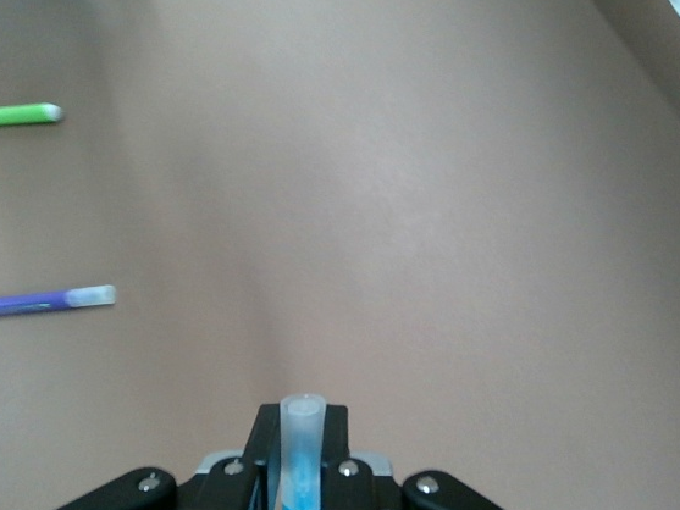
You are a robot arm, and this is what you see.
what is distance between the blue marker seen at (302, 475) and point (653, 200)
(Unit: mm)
305
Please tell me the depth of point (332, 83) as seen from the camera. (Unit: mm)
396
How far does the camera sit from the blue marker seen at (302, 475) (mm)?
140
